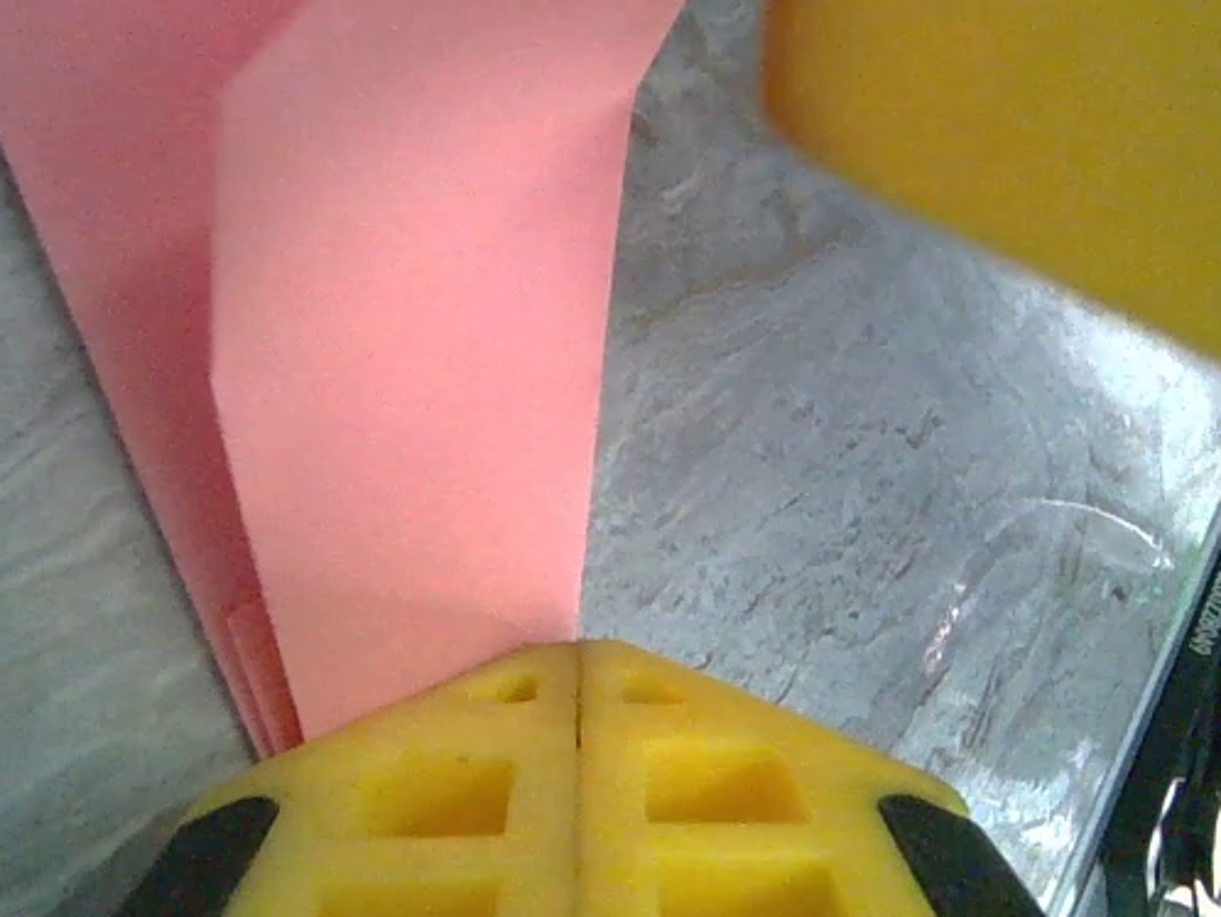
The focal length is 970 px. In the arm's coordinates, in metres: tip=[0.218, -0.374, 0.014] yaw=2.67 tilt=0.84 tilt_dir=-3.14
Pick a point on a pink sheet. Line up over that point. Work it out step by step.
Pink sheet: at (312, 15)
Spot straight below the gripper: (539, 685)
Error right in the picture ≈ -0.024 m
Error up in the picture ≈ 0.062 m
Picture right, in the arm's axes = (cos(yaw), sin(yaw)) = (cos(2.67), sin(2.67)) = (-0.891, 0.454)
Picture up, in the arm's axes = (-sin(yaw), cos(yaw)) = (-0.454, -0.891)
Move = error right * picture right + error up * picture up = -0.024 * (-0.891, 0.454) + 0.062 * (-0.454, -0.891) = (-0.007, -0.066) m
Goal = tip + move = (0.218, -0.374) + (-0.007, -0.066) = (0.211, -0.440) m
Length of the move = sqrt((-0.007)^2 + (-0.066)^2) = 0.066 m
Lined up before moving (within 0.02 m)? 0.066 >= 0.02, so no
